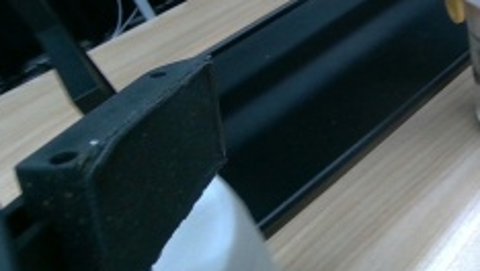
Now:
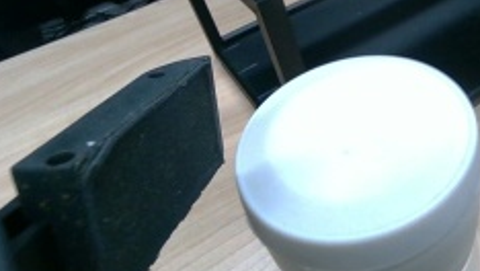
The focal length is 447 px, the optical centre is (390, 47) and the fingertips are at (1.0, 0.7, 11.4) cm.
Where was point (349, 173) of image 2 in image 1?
out of view
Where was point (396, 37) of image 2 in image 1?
[307, 77]
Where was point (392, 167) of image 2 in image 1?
out of view
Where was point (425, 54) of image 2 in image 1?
[332, 93]
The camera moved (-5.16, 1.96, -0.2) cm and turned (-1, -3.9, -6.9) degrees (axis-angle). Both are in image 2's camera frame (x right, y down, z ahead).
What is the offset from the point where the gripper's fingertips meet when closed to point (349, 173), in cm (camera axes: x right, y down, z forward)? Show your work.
In image 1: out of view, so can't triangulate
Estimated depth: about 9.4 cm
Right of the camera = (x - centre x) * depth / focal length = (349 - 390) * 9.4 / 447 = -0.9 cm
Down from the camera = (y - centre y) * depth / focal length = (173 - 47) * 9.4 / 447 = 2.6 cm
From the fingertips = (right, down, depth) - fingertips = (-0.9, 2.6, 9.4) - (1.0, 0.7, 11.4) = (-1.9, 1.9, -2.0) cm
Would closing now pinch that exact spot? maybe
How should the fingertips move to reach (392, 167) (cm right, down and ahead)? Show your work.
In image 1: out of view, so can't triangulate
Estimated depth: about 9.4 cm
Right of the camera = (x - centre x) * depth / focal length = (392 - 390) * 9.4 / 447 = 0.0 cm
Down from the camera = (y - centre y) * depth / focal length = (167 - 47) * 9.4 / 447 = 2.5 cm
From the fingertips = (right, down, depth) - fingertips = (0.0, 2.5, 9.4) - (1.0, 0.7, 11.4) = (-1.0, 1.8, -2.0) cm
Would closing now pinch that exact spot? maybe
